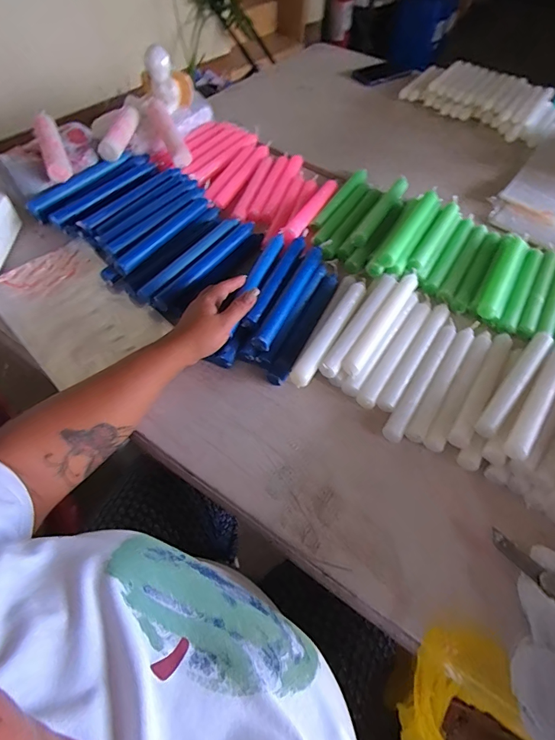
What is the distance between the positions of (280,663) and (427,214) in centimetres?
62.8

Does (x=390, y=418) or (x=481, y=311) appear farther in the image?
(x=481, y=311)

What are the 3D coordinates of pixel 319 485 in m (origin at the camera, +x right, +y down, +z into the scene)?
(0.045, 0.123, 0.418)

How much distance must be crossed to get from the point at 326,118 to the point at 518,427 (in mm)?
828

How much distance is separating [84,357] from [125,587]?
0.32 m

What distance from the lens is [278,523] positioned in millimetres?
398

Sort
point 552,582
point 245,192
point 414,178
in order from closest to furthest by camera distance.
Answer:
point 552,582
point 245,192
point 414,178

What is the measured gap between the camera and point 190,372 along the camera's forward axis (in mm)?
486

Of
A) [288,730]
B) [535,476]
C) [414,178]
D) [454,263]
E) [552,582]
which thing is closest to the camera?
[288,730]

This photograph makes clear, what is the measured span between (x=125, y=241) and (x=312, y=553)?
480mm

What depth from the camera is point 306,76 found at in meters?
1.01

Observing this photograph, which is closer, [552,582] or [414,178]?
[552,582]

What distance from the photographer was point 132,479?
57.1 cm

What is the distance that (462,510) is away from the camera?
400 mm

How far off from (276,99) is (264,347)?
739mm

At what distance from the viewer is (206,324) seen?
0.45m

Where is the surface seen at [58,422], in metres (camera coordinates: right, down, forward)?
(-0.214, 0.052, 0.382)

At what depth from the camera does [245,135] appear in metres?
0.80

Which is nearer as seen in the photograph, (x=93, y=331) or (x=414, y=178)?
(x=93, y=331)

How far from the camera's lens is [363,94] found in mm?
974

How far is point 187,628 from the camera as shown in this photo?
0.833 feet

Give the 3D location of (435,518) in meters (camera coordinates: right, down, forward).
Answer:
(0.159, 0.150, 0.395)

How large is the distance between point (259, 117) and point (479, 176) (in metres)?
0.48
